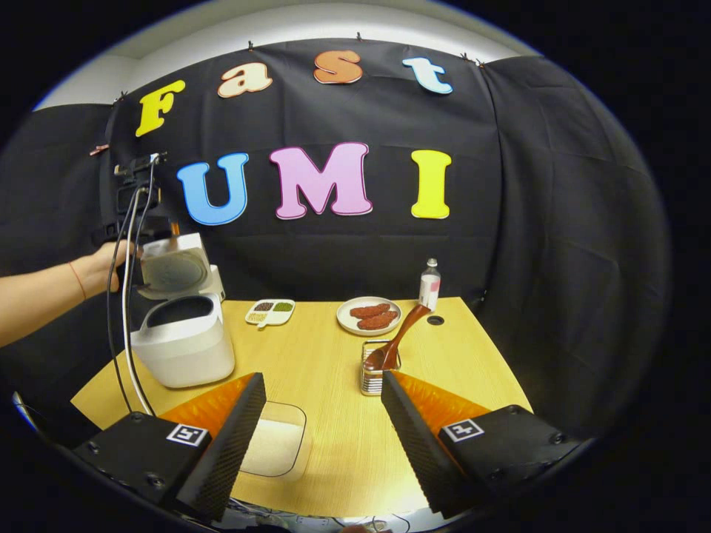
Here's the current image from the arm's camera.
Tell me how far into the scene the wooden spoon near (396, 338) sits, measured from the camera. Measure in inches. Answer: 18
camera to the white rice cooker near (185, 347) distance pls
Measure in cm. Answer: 35
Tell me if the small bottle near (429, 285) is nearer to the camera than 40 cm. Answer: no
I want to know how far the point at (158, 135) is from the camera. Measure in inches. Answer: 23
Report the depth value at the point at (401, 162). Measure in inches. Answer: 31
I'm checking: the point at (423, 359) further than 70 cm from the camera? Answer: no
